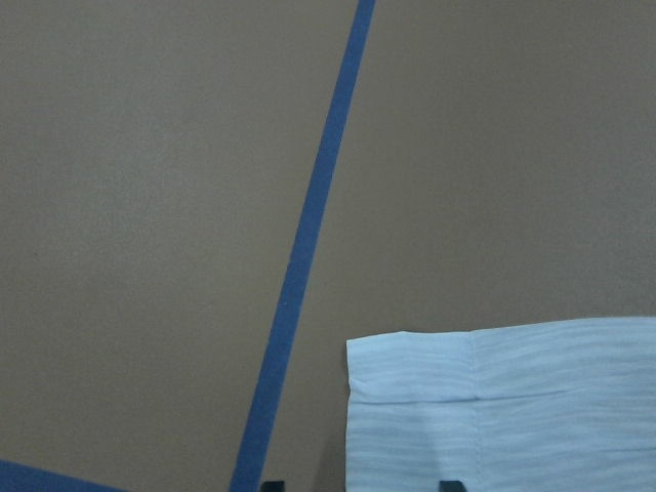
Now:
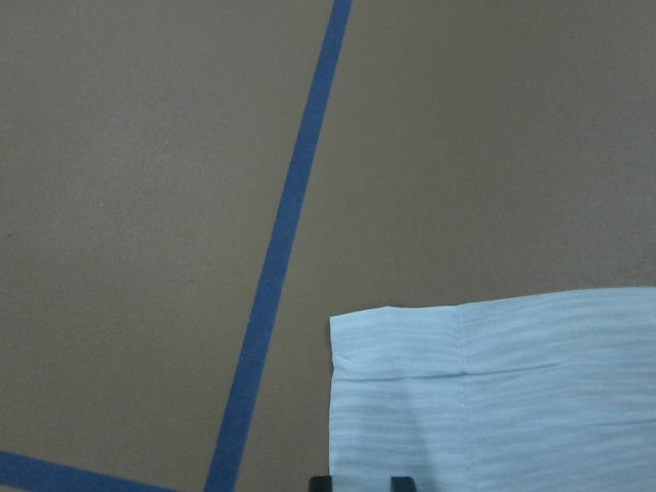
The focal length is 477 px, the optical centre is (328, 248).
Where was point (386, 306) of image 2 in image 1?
[401, 331]
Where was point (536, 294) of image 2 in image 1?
[546, 322]
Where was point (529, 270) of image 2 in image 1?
[539, 297]
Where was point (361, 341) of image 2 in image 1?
[377, 365]
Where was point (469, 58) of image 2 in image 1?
[482, 88]
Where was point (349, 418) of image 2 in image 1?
[365, 440]
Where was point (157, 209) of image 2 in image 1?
[179, 231]
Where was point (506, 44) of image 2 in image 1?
[518, 74]
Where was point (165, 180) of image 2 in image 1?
[187, 202]
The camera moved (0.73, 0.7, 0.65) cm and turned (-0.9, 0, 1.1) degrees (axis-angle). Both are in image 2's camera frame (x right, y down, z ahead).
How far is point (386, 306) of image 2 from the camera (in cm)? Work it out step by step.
In image 1: (401, 331)
Lens distortion: small
Corrected for the turn = (401, 331) rotated by (0.9, 0, -1.1) degrees = (402, 322)
Shift in x = 402 - 386 = 16 px
Pixels from centre = 402 - 328 = 74 px
Depth = (focal length × move right - pixels from centre × move ahead) / shift = (477 × 0.73 - 74 × 0.65) / 16 = (348.21 - 48.1) / 16 = 300.11 / 16 = 18.8 cm
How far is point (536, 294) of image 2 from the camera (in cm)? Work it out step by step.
In image 1: (546, 322)
Lens distortion: small
Corrected for the turn = (546, 322) rotated by (0.9, 0, -1.1) degrees = (547, 310)
Shift in y = 310 - 294 = 16 px
Pixels from centre = 310 - 248 = 62 px
Depth = (focal length × move down - pixels from centre × move ahead) / shift = (477 × 0.7 - 62 × 0.65) / 16 = (333.9 - 40.3) / 16 = 293.6 / 16 = 18.4 cm
